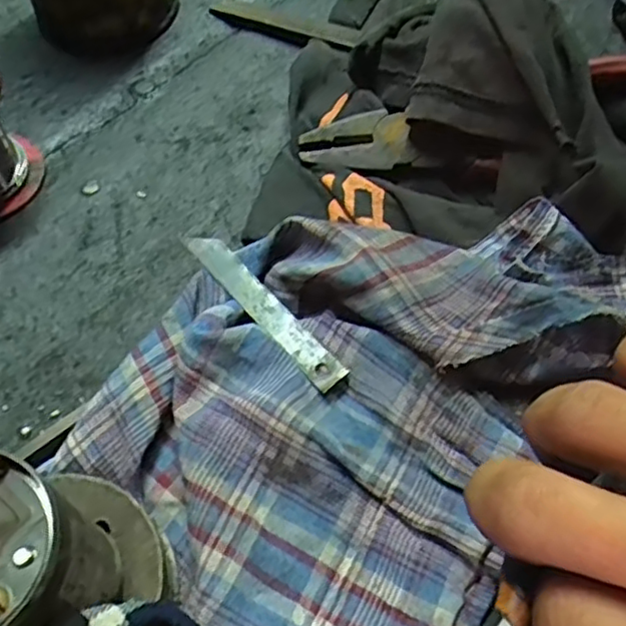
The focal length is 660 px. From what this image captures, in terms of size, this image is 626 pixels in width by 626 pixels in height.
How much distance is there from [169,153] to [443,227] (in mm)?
138

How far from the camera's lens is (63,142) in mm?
328

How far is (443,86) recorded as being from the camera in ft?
0.906

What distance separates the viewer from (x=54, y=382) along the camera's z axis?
0.264 metres

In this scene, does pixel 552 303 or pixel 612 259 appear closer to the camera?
pixel 552 303

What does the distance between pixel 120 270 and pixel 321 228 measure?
9.2 centimetres

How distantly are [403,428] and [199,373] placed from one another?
0.076 metres

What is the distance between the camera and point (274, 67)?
1.153ft

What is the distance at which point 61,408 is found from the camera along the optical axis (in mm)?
261

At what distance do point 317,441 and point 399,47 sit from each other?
0.198m

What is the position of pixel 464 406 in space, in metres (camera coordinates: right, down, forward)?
(0.056, 0.034, 0.239)

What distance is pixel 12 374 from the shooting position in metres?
0.264

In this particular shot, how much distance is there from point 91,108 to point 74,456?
187mm

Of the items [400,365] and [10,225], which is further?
[10,225]

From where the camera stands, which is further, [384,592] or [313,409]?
[313,409]

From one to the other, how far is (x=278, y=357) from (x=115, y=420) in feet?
0.200

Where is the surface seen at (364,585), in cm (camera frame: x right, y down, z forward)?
(1.7, 8.8, 21.0)

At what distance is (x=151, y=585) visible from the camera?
203 millimetres

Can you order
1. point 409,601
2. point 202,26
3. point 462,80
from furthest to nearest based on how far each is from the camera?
1. point 202,26
2. point 462,80
3. point 409,601

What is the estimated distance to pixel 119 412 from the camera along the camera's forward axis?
238 millimetres

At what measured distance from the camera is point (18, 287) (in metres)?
0.283

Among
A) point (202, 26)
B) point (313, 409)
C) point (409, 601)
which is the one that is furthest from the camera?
point (202, 26)

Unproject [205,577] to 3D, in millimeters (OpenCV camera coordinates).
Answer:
(-33, 82, 206)
